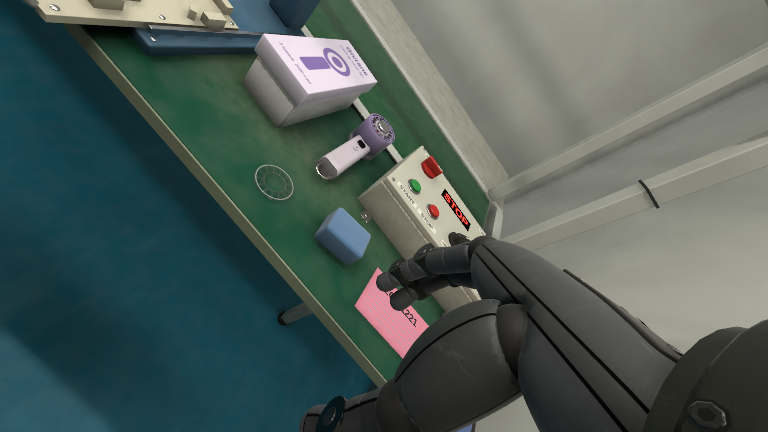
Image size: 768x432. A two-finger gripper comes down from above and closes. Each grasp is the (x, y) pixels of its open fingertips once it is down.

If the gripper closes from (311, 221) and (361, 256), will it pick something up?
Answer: Yes

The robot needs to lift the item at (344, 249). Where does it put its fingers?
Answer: [[329, 211], [341, 269]]

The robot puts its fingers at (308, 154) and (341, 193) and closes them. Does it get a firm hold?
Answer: No

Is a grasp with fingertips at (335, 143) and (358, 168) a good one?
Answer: Yes

